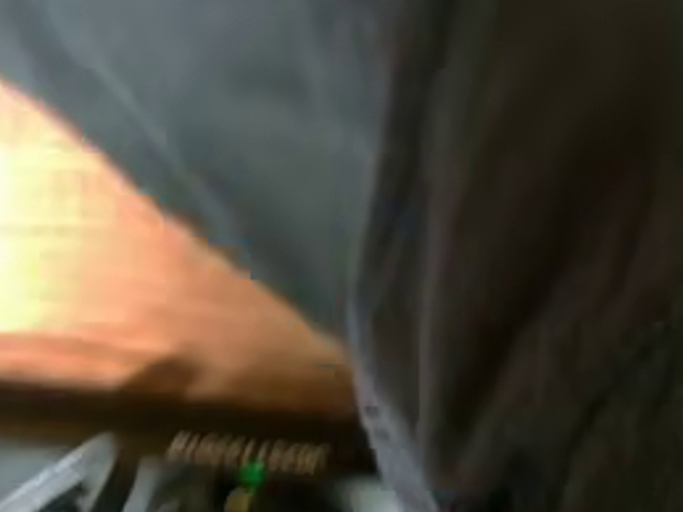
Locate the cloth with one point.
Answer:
(663, 212)

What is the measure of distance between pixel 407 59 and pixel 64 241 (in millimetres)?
117

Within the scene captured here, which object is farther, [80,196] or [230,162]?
[80,196]

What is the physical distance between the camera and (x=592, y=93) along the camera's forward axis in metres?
0.168

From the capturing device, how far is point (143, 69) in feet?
0.683

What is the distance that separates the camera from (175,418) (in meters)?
0.254

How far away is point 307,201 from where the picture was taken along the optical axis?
0.207 meters

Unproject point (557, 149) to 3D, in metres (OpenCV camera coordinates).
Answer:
(0.044, -0.022, 0.171)

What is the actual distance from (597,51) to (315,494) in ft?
0.462

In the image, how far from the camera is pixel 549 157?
0.172 m

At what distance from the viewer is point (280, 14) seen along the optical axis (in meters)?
0.191

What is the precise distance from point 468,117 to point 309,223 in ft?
0.165

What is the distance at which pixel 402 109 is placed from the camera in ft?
0.608

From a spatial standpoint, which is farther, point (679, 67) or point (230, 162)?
point (230, 162)

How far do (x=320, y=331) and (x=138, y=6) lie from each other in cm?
9.4

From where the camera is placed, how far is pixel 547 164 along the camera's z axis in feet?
0.565

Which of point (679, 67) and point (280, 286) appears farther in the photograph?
point (280, 286)

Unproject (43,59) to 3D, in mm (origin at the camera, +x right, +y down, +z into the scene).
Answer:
(-67, -45, 215)
